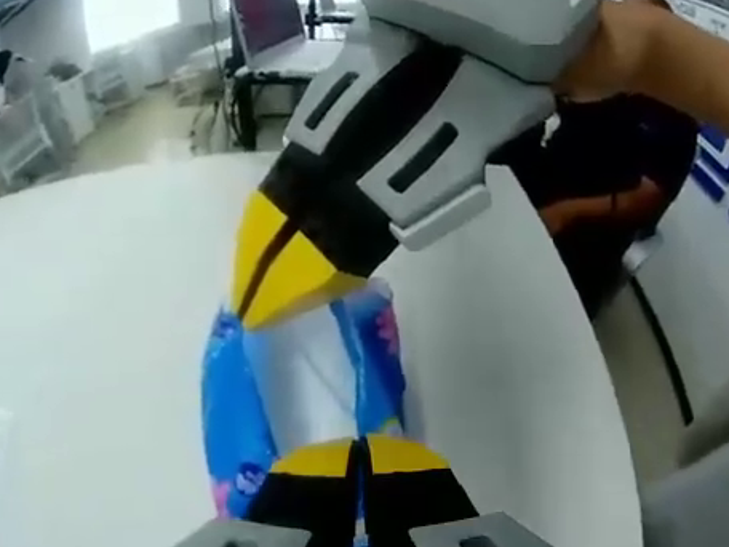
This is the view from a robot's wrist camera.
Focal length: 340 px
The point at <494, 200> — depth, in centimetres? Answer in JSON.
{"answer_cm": 41.1}
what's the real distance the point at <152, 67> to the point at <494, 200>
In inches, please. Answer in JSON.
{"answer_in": 192.2}
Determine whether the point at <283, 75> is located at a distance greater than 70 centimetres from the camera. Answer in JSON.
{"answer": false}
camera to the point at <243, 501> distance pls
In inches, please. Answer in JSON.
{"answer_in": 4.3}
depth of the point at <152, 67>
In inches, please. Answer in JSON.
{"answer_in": 126.8}
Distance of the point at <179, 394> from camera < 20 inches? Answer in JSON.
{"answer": true}
